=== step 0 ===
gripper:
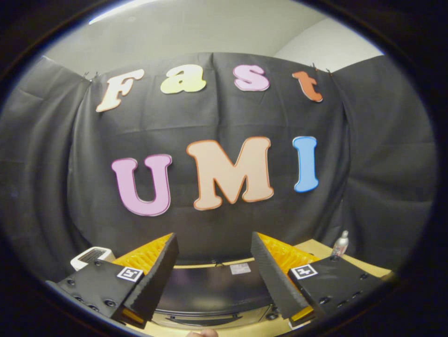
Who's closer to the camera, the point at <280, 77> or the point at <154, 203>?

the point at <154, 203>

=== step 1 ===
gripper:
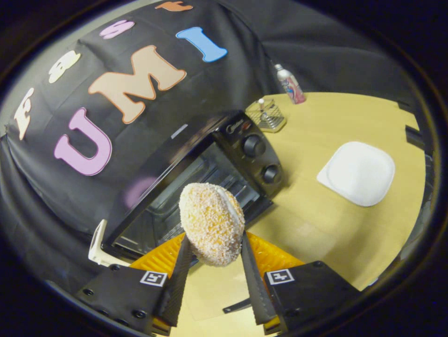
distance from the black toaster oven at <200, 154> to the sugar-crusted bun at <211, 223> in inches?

approximately 4.0 inches

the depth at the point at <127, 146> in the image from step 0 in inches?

approximately 23.2 inches

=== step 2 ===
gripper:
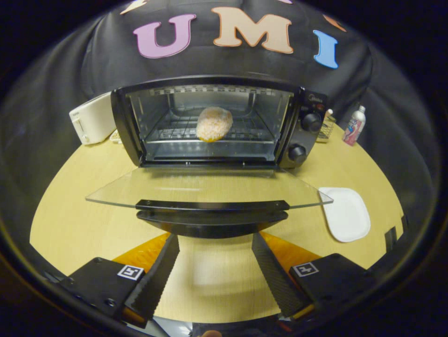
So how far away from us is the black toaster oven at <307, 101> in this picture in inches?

approximately 7.2 inches

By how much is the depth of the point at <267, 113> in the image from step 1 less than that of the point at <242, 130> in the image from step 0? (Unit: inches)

8.4 inches

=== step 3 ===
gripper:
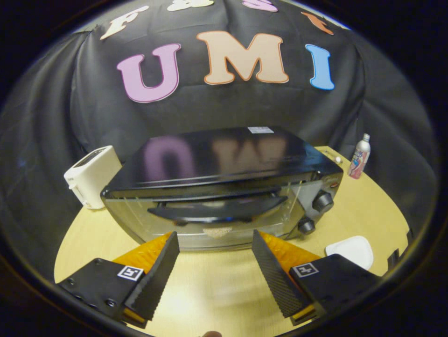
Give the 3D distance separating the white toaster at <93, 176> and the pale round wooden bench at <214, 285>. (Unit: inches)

approximately 16.6 inches

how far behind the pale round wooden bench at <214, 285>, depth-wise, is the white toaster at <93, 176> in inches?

approximately 4.7 inches

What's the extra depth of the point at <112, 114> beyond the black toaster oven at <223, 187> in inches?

approximately 14.7 inches

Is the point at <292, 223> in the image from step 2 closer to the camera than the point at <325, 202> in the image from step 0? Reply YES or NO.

YES

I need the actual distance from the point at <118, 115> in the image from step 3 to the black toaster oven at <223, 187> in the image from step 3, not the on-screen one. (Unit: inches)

approximately 26.9 inches

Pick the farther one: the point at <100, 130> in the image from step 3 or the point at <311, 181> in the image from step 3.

the point at <100, 130> in the image from step 3

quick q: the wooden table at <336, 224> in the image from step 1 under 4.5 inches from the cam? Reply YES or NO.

NO

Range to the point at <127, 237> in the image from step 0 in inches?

approximately 22.2 inches

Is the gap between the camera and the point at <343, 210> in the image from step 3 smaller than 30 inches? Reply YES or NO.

YES

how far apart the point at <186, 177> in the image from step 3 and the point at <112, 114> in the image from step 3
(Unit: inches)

approximately 26.6 inches

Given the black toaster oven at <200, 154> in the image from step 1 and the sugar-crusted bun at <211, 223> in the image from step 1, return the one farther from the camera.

the black toaster oven

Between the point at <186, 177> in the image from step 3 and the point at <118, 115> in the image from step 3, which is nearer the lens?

the point at <186, 177> in the image from step 3

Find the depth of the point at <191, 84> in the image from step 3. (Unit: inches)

approximately 19.9 inches

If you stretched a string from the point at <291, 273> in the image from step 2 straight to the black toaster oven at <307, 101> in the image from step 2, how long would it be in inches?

approximately 9.3 inches

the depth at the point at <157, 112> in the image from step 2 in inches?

approximately 11.0 inches

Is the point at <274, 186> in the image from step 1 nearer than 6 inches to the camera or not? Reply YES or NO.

NO

